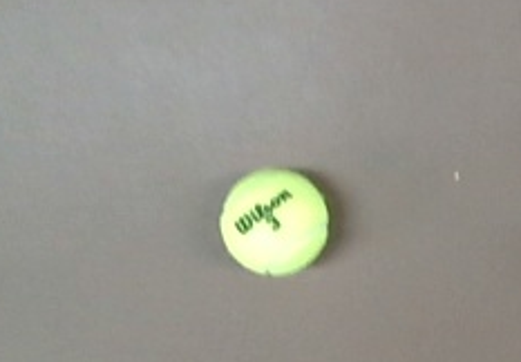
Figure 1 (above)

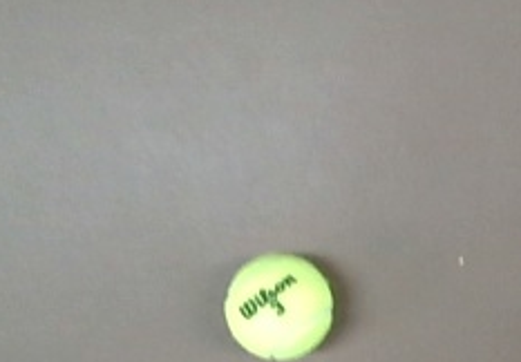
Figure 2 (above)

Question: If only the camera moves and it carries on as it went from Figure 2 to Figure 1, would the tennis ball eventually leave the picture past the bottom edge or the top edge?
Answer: the top edge

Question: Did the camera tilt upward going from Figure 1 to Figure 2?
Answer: yes

